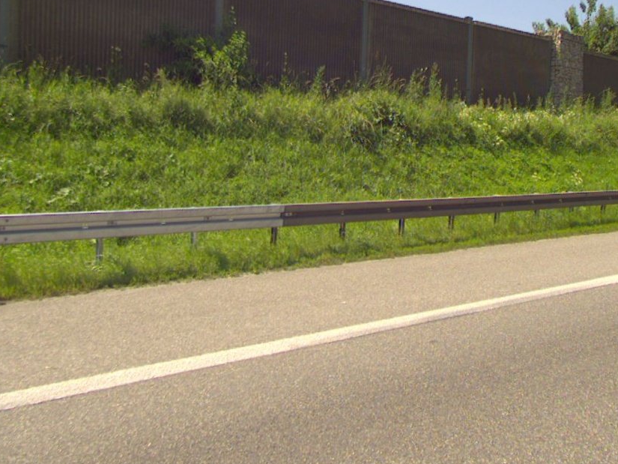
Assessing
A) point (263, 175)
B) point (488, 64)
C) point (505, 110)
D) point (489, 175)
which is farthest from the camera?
point (488, 64)

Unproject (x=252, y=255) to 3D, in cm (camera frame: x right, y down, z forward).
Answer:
(-74, 30, 994)

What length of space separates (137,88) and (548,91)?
17.4m

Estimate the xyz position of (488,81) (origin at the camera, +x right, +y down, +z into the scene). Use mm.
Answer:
(6048, -4869, 24563)

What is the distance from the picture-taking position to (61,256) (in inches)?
404

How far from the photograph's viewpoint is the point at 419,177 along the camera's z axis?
17.2 m

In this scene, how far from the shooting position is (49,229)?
819 centimetres

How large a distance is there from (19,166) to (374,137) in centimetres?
868

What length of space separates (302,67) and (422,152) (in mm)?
3807

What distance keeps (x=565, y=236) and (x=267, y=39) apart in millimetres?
8733

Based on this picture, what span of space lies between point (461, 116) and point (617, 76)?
14174 millimetres

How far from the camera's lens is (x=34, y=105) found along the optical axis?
1287cm

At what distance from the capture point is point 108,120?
1354 cm

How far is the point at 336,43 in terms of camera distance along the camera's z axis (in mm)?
19840

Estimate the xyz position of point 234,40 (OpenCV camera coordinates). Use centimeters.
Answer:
(-172, -429, 1698)

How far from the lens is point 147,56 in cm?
1623

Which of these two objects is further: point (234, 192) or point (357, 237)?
point (234, 192)

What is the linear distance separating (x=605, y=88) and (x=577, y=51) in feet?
10.4

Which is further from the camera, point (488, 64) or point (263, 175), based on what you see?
point (488, 64)

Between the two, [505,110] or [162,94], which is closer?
[162,94]

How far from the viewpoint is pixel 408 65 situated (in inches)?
862

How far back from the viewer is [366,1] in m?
20.6

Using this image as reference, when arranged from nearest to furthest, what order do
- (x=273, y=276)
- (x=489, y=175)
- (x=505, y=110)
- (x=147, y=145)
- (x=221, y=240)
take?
(x=273, y=276) < (x=221, y=240) < (x=147, y=145) < (x=489, y=175) < (x=505, y=110)
